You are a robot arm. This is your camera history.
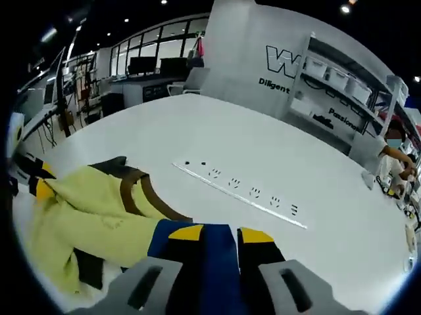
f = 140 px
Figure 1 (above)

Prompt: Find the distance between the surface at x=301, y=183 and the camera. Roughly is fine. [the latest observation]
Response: About 286 mm.

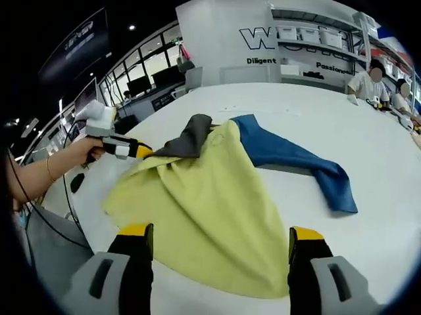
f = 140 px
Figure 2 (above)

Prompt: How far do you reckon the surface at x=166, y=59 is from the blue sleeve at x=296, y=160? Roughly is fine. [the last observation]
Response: It's about 4056 mm.

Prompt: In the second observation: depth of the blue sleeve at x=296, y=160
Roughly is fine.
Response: The depth is 209 mm.

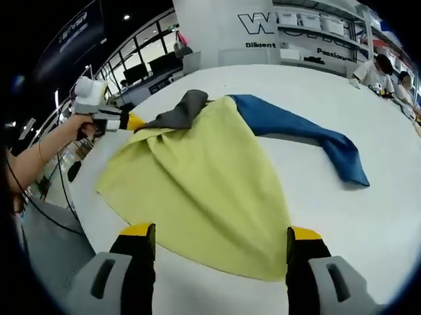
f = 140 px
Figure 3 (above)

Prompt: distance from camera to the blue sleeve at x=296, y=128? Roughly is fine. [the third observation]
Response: 189 mm from the camera.

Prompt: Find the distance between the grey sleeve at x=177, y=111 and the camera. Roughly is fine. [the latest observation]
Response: About 271 mm.

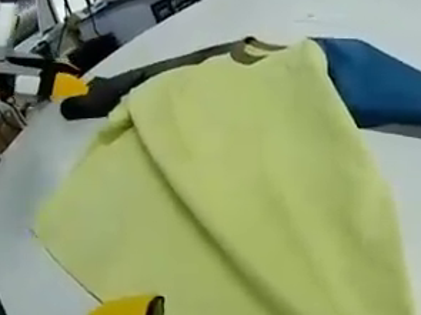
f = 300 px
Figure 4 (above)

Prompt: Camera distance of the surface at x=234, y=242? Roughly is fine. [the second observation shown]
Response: Its depth is about 150 mm.

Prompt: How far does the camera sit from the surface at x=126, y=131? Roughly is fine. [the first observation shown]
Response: That's 340 mm.

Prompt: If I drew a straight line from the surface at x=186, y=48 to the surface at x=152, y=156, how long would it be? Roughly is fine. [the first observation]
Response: Roughly 3577 mm.

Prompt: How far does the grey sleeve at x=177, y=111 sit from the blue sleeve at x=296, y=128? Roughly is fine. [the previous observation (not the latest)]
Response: About 231 mm apart.

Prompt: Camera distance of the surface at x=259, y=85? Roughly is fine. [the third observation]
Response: Looks like 401 mm.

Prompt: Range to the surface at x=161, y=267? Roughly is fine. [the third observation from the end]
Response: 134 mm.

